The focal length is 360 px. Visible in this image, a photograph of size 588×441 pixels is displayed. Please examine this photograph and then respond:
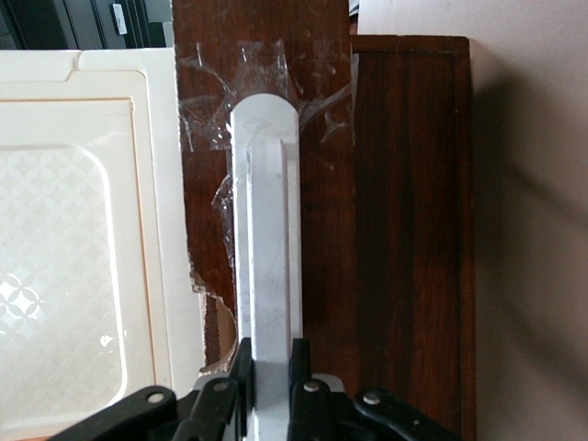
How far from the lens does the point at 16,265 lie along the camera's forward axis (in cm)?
25.6

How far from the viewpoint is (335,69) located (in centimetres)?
18.8

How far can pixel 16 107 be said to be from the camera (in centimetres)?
24.4

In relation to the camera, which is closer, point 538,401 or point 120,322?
point 538,401

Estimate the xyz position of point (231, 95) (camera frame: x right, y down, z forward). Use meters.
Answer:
(-0.034, -0.068, 0.186)

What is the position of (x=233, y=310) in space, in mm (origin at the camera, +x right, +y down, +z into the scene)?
(-36, 48, 202)

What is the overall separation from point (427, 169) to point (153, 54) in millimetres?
213

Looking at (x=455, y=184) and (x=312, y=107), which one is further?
(x=455, y=184)

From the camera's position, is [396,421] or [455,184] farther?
[455,184]

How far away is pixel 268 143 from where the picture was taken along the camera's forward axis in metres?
0.149

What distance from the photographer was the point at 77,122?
0.249 m

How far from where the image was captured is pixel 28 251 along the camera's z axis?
25.6 centimetres

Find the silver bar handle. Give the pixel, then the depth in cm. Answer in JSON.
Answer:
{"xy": [268, 229], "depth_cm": 14.7}

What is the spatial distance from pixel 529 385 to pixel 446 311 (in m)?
0.069

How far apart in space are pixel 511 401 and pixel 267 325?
20.7 centimetres

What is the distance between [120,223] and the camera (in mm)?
259

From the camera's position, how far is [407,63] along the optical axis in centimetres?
25.6

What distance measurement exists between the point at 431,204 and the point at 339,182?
0.105 m
